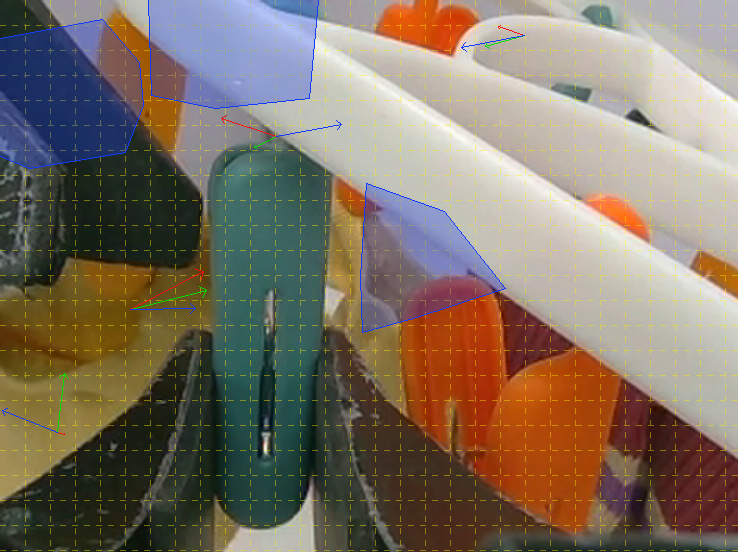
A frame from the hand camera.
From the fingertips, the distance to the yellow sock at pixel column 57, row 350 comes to 0.038 m.
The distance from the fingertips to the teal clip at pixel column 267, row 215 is 0.042 m.
